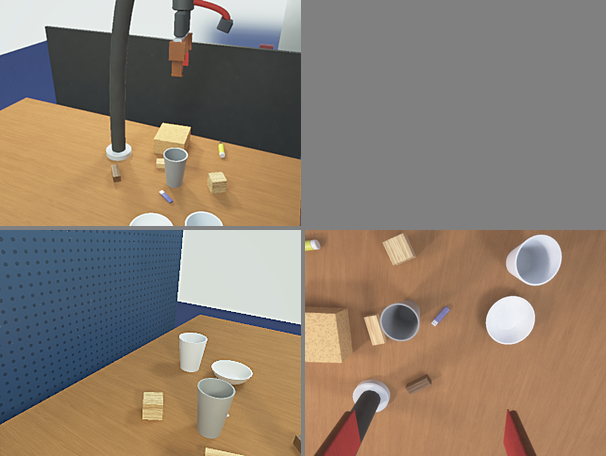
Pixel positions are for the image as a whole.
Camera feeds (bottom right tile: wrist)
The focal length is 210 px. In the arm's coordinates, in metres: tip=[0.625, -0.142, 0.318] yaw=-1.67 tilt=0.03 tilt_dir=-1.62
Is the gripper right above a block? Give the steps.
Block: pixel (399, 249)
Where the gripper would land: (441, 304)
Offset right in the image ≈ -0.079 m
Offset up in the image ≈ 0.113 m
Image right, in the arm's axes = (cos(yaw), sin(yaw)) = (cos(-1.67), sin(-1.67)) = (-0.099, -0.995)
Image up, in the arm's axes = (-sin(yaw), cos(yaw)) = (0.995, -0.099)
Move = offset right * image right + offset up * image up = -0.079 * (-0.099, -0.995) + 0.113 * (0.995, -0.099) = (0.120, 0.067) m
Goal = tip + move = (0.625, -0.142) + (0.120, 0.067) = (0.745, -0.075) m
Length of the move = sqrt(0.120^2 + 0.067^2) = 0.137 m
Lined up (within 0.02 m)? 0.137 >= 0.02, so no
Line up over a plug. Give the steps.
Plug: pixel (440, 316)
Where the gripper would land: (441, 304)
Offset right in the image ≈ -0.002 m
Offset up in the image ≈ -0.025 m
Image right, in the arm's axes = (cos(yaw), sin(yaw)) = (cos(-1.67), sin(-1.67)) = (-0.099, -0.995)
Image up, in the arm's axes = (-sin(yaw), cos(yaw)) = (0.995, -0.099)
Move = offset right * image right + offset up * image up = -0.002 * (-0.099, -0.995) + (-0.025) * (0.995, -0.099) = (-0.025, 0.004) m
Goal = tip + move = (0.625, -0.142) + (-0.025, 0.004) = (0.600, -0.138) m
Length of the move = sqrt((-0.025)^2 + 0.004^2) = 0.025 m
Lined up already (within 0.02 m)? 0.025 >= 0.02, so no
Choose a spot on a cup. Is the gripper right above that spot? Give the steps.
Cup: pixel (401, 320)
Where the gripper would land: (441, 304)
Offset right in the image ≈ -0.091 m
Offset up in the image ≈ -0.033 m
Image right, in the arm's axes = (cos(yaw), sin(yaw)) = (cos(-1.67), sin(-1.67)) = (-0.099, -0.995)
Image up, in the arm's axes = (-sin(yaw), cos(yaw)) = (0.995, -0.099)
Move = offset right * image right + offset up * image up = -0.091 * (-0.099, -0.995) + (-0.033) * (0.995, -0.099) = (-0.024, 0.094) m
Goal = tip + move = (0.625, -0.142) + (-0.024, 0.094) = (0.601, -0.048) m
Length of the move = sqrt((-0.024)^2 + 0.094^2) = 0.097 m
Lined up (within 0.02 m)? 0.097 >= 0.02, so no
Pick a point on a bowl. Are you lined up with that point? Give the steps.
Bowl: pixel (510, 320)
Where the gripper would land: (441, 304)
Offset right in the image ≈ 0.163 m
Offset up in the image ≈ -0.037 m
Image right, in the arm's axes = (cos(yaw), sin(yaw)) = (cos(-1.67), sin(-1.67)) = (-0.099, -0.995)
Image up, in the arm's axes = (-sin(yaw), cos(yaw)) = (0.995, -0.099)
Move = offset right * image right + offset up * image up = 0.163 * (-0.099, -0.995) + (-0.037) * (0.995, -0.099) = (-0.053, -0.159) m
Goal = tip + move = (0.625, -0.142) + (-0.053, -0.159) = (0.572, -0.301) m
Length of the move = sqrt((-0.053)^2 + (-0.159)^2) = 0.168 m
Lined up (within 0.02 m)? 0.168 >= 0.02, so no
